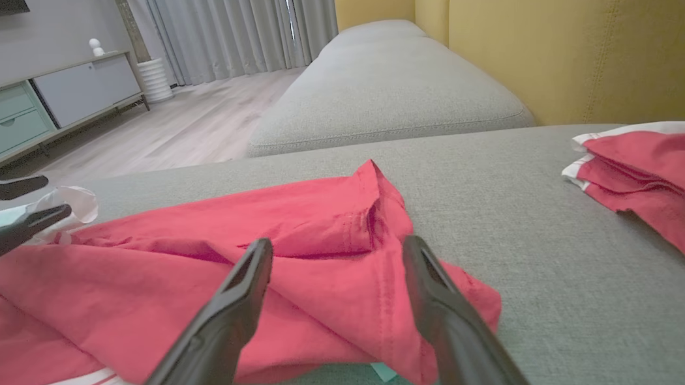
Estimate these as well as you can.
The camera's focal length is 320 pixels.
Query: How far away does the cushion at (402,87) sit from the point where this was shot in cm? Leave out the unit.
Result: 67
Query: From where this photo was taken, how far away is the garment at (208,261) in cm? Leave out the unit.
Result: 19
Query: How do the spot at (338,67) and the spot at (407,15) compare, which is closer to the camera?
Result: spot at (338,67)
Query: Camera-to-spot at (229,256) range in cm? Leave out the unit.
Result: 18
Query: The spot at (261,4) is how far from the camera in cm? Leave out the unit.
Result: 330
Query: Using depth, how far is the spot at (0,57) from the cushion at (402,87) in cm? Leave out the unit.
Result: 268
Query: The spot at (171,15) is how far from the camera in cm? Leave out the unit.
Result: 339
